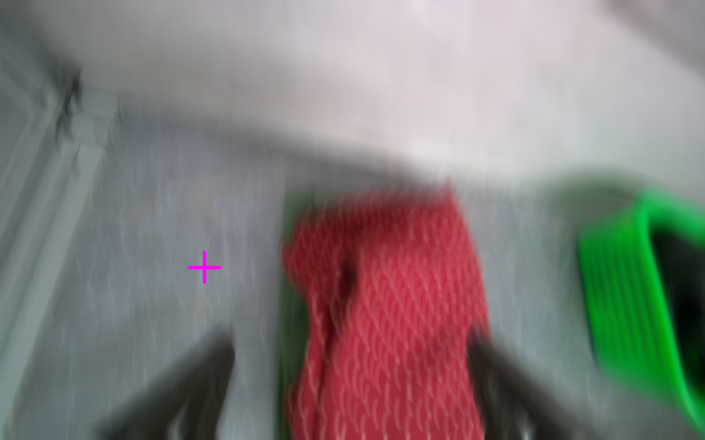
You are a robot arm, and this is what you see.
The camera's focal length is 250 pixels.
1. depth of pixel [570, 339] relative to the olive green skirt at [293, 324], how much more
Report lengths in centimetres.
12.6
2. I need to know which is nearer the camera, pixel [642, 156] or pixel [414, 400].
pixel [414, 400]
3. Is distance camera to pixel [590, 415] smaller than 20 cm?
no
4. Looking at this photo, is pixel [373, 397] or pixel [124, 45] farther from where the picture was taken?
pixel [124, 45]
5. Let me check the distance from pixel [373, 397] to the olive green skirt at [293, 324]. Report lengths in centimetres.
9.3
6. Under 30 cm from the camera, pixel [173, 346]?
yes
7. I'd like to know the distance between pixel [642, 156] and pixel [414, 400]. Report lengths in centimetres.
41.7
